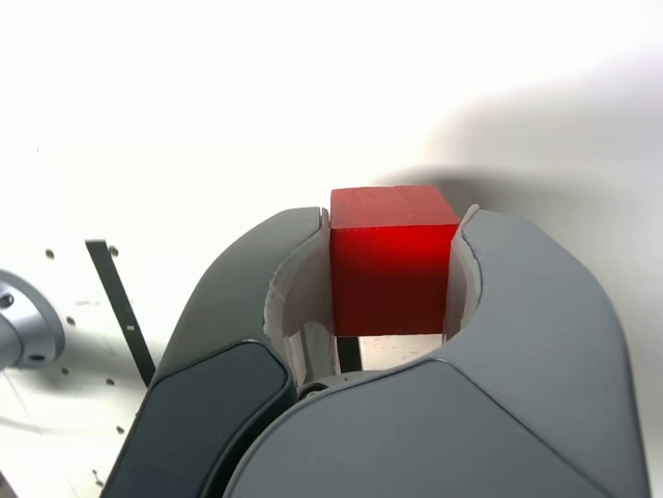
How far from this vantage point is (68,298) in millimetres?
346

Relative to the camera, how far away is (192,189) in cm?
27.2

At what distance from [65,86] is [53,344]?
0.754ft

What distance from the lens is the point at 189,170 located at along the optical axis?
266 mm

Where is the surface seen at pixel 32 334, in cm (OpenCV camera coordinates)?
(-25.9, 7.4, 35.0)

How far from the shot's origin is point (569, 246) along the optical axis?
23.1 centimetres

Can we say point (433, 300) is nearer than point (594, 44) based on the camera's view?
Yes

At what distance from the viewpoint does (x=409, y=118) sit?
222 millimetres

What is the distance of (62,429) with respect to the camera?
1.440ft

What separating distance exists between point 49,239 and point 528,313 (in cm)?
36.2

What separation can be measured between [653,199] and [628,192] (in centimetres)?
1.3

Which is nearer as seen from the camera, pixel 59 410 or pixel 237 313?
pixel 237 313

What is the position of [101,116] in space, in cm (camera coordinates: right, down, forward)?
(-15.0, -8.7, 26.4)

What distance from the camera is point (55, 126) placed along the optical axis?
0.275m

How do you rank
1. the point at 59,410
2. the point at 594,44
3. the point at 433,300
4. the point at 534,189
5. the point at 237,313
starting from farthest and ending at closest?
the point at 59,410
the point at 534,189
the point at 594,44
the point at 433,300
the point at 237,313

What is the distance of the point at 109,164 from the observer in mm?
279

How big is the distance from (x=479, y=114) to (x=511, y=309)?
0.171 m

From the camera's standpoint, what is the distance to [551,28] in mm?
190

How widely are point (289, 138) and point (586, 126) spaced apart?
0.159m

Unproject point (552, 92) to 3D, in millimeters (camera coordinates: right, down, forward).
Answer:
(112, -78, 201)

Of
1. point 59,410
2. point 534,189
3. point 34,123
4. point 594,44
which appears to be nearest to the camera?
point 594,44

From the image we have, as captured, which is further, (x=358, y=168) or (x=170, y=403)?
(x=358, y=168)

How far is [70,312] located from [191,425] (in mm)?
357
